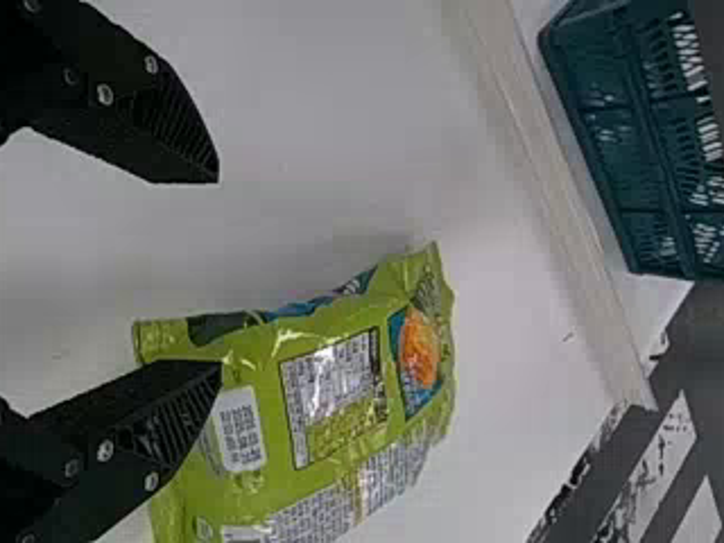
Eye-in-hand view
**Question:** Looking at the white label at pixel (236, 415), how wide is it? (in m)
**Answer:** 0.020

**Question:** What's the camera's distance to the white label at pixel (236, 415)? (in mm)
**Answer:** 242

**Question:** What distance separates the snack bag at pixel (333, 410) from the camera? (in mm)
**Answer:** 271

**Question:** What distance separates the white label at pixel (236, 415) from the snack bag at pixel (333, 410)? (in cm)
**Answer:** 5.4

